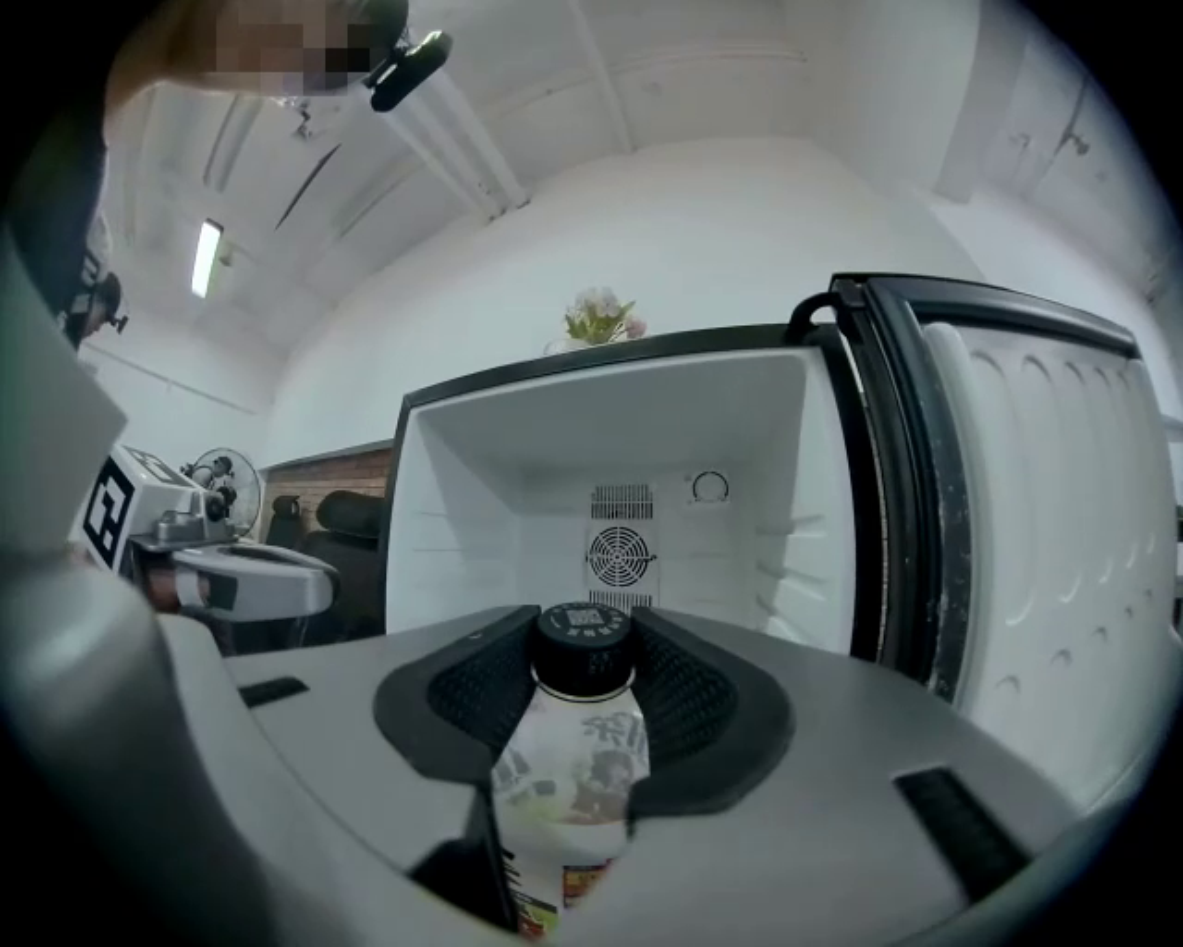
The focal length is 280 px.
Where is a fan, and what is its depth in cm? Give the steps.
Location: (620, 552)
Edges: (597, 536), (639, 578)
Span in pixels = √((639 − 597)² + (578 − 536)²) = 59 px
Actual span ≈ 8.0 cm
Distance = focal length × actual span ÷ span in pixels = 280 × 8.0 ÷ 59 = 38.0 cm
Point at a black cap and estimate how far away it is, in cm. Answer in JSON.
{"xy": [583, 653], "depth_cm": 8.2}
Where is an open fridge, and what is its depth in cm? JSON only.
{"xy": [481, 539], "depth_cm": 36.3}
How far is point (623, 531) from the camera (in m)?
0.372
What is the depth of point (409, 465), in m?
0.269
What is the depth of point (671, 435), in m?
0.281
